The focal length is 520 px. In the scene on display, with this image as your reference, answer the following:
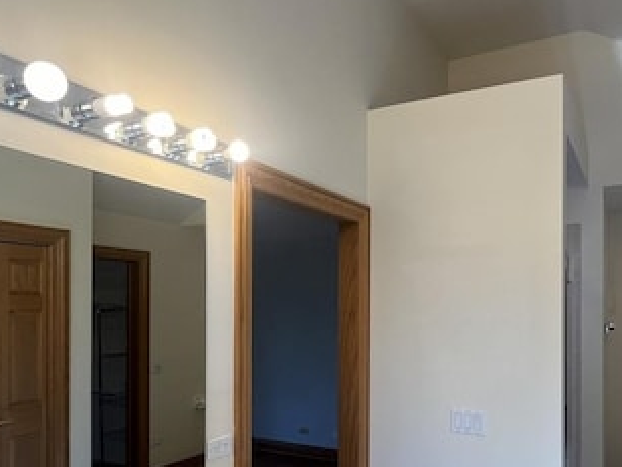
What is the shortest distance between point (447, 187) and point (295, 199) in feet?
2.48

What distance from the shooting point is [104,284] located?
1479 mm

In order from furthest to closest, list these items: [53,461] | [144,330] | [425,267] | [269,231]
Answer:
1. [269,231]
2. [425,267]
3. [144,330]
4. [53,461]

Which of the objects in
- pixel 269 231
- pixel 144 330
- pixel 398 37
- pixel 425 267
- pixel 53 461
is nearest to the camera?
pixel 53 461

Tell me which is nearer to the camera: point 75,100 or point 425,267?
point 75,100

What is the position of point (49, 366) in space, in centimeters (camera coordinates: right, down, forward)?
(-62, 34, 130)

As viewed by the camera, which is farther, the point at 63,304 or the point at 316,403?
the point at 316,403

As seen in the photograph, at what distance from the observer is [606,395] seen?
3.66m

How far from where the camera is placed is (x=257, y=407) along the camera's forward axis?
18.7 feet

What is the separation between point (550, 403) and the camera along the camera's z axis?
6.48ft

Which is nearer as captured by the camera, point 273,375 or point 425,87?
point 425,87

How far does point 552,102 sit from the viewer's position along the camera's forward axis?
2.18 m

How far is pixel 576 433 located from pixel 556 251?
5.05ft

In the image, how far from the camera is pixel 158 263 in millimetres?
1627

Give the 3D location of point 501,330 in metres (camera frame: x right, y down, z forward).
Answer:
(0.85, 0.43, 2.15)

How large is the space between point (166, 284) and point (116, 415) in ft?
1.34

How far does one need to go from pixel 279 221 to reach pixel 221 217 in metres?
2.90

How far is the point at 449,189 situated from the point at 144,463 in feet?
5.54

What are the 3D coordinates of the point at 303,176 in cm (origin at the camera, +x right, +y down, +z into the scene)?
(-1, -21, 216)

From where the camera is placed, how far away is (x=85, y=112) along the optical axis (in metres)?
1.38

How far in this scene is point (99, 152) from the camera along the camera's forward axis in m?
1.43

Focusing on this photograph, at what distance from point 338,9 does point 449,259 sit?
4.06ft

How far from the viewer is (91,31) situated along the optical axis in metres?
1.43
